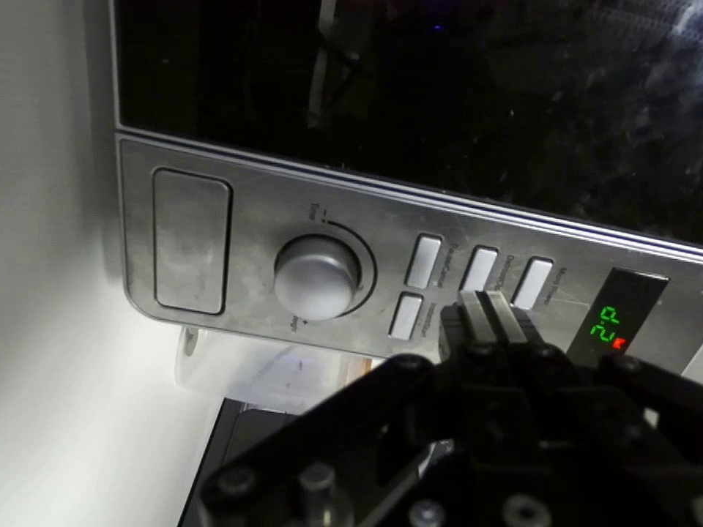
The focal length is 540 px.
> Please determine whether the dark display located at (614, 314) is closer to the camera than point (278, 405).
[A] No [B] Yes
[B]
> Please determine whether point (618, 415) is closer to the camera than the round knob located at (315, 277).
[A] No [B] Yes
[B]
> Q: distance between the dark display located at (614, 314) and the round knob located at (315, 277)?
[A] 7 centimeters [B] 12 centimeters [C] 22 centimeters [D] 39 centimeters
[B]
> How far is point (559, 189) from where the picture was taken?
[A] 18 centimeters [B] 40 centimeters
[A]
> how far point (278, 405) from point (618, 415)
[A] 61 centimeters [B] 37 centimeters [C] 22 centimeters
[B]
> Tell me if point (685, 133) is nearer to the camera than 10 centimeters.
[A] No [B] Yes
[A]
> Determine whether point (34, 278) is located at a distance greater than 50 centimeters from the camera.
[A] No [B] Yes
[A]
